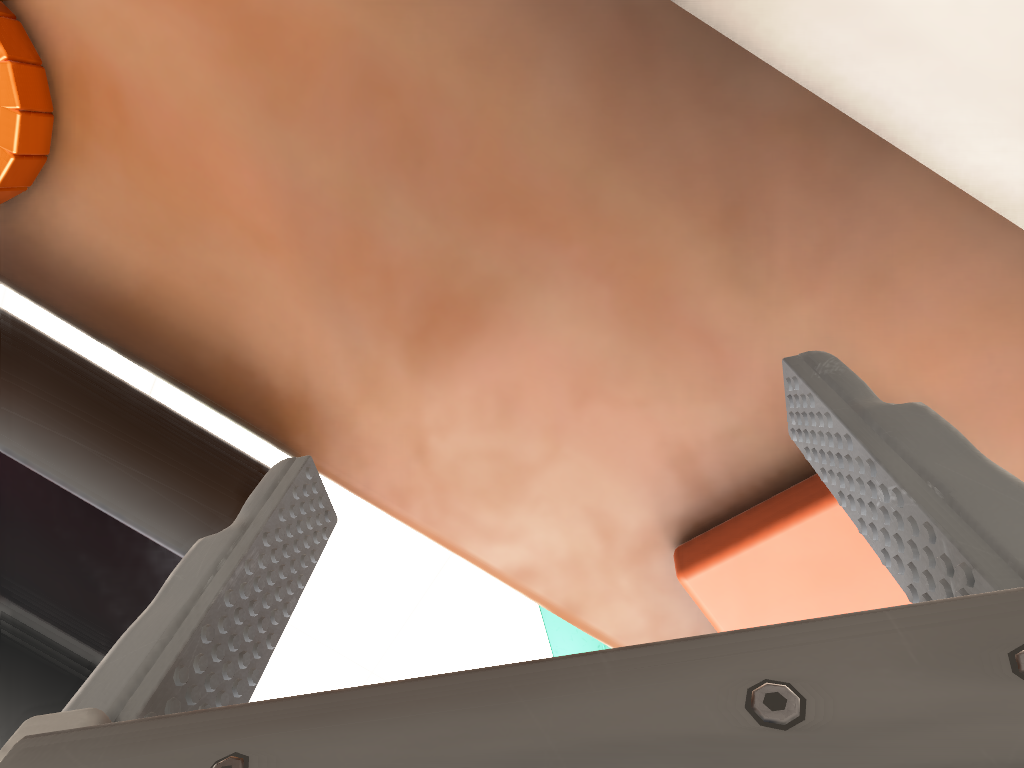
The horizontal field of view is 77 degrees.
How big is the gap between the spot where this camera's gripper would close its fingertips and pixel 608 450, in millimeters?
45

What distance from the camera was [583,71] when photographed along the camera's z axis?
0.16m

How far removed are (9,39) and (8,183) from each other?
1.49 inches

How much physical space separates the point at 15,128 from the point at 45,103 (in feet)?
0.04

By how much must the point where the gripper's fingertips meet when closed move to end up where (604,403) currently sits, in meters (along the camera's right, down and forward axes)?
(0.019, -0.009, 0.034)

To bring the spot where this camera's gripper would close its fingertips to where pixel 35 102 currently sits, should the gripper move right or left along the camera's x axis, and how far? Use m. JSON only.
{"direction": "left", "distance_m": 0.138}

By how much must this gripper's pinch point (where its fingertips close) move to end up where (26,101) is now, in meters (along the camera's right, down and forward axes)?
(-0.139, -0.091, 0.022)

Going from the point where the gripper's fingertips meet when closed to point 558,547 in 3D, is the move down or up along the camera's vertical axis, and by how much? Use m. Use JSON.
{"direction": "down", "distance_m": 0.038}

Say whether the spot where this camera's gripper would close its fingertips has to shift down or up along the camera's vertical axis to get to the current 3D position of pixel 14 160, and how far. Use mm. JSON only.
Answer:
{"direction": "up", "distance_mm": 76}

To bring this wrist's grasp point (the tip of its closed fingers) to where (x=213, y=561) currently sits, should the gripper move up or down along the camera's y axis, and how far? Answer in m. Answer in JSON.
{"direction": "down", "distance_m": 0.019}

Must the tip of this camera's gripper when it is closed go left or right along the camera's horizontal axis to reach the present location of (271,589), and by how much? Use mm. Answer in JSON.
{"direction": "left", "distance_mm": 55}

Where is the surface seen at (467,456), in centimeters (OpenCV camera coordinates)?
(-1.4, 2.2, 19.8)

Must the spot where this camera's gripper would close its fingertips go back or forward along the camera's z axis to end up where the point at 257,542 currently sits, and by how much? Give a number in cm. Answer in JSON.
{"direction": "back", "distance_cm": 2.6}

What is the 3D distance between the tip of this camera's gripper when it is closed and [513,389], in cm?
4.0

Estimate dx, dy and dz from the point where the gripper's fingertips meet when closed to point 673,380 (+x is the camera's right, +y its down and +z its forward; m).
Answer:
(0.038, -0.015, 0.029)

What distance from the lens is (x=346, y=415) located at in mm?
200

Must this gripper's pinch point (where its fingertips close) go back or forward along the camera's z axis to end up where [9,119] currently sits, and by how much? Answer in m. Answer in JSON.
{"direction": "forward", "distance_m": 0.021}

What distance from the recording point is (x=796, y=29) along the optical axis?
120 mm

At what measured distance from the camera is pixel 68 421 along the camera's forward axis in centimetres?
17.8
